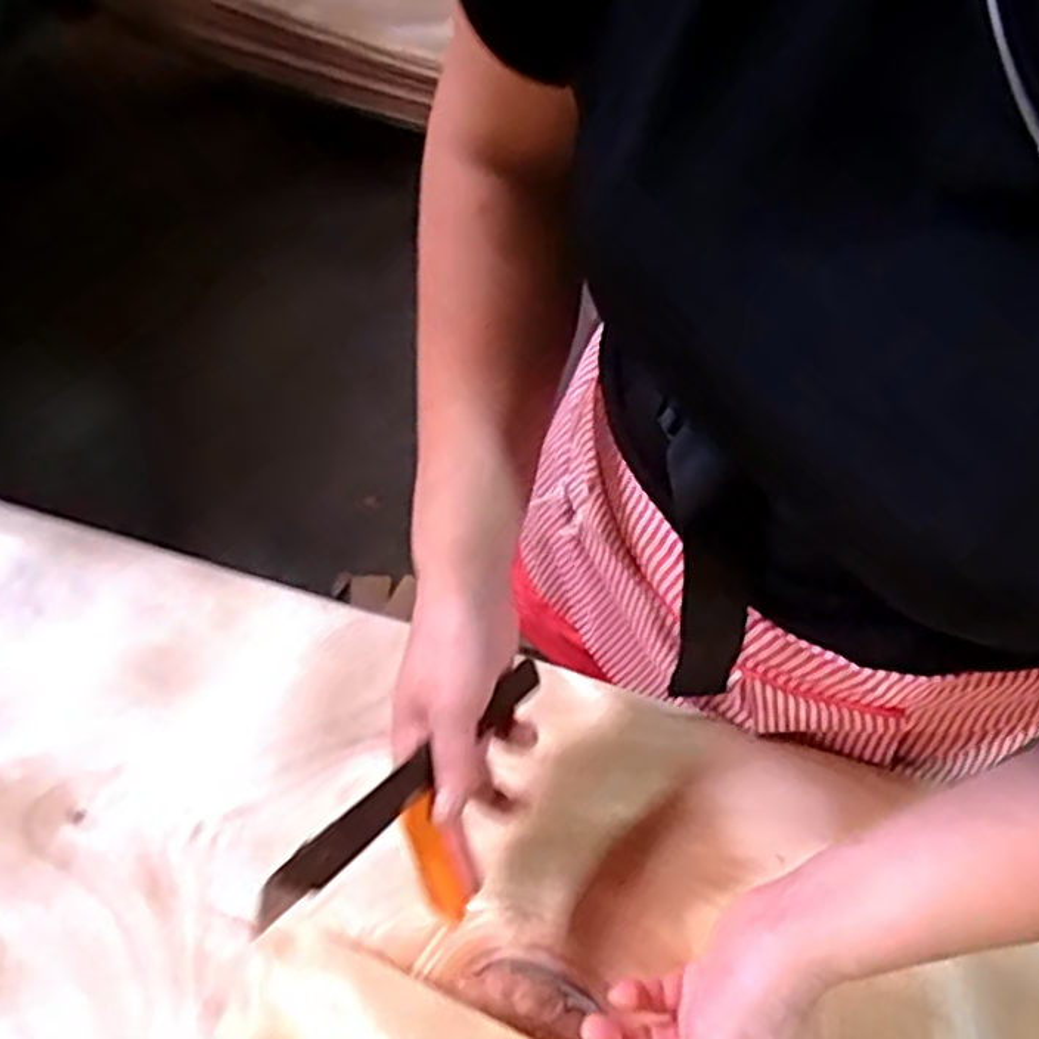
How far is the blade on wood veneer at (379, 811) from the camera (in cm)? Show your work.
Opposite edges: (256, 917), (538, 675)
Physical size ≈ 16.9 cm
Size in pixels = sqrt((538 - 256)^2 + (917 - 675)^2) = 372 px
Focal length ≈ 940 px
Distance = focal length * physical size / size in pixels = 940 * 16.9 / 372 = 42.7 cm
